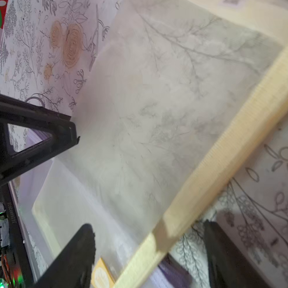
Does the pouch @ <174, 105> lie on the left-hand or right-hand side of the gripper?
Right, judging by the image.
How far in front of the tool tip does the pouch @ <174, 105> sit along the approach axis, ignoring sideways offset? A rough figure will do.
About 0.04 meters along the axis.
